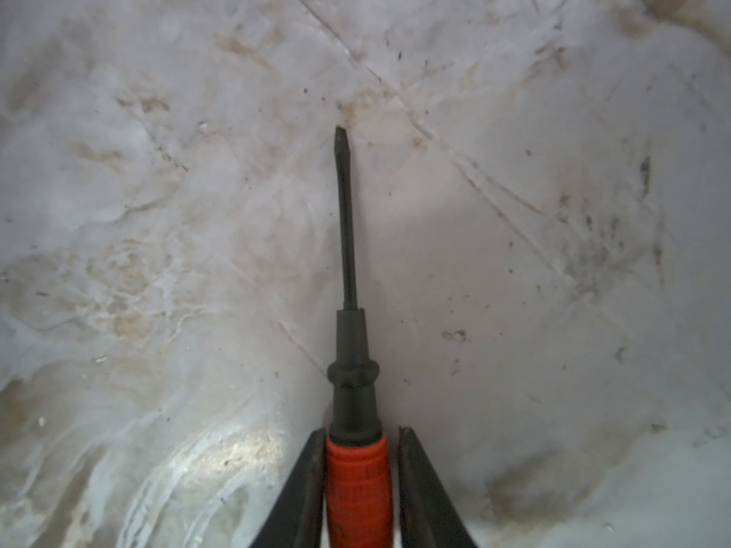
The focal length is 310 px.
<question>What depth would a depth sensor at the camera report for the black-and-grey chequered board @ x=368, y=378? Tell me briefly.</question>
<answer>I can't find the black-and-grey chequered board in this picture.</answer>
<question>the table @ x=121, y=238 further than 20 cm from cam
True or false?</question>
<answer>False.</answer>
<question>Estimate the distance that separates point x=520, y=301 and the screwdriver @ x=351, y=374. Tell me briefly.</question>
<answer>Close to 5.6 cm.</answer>
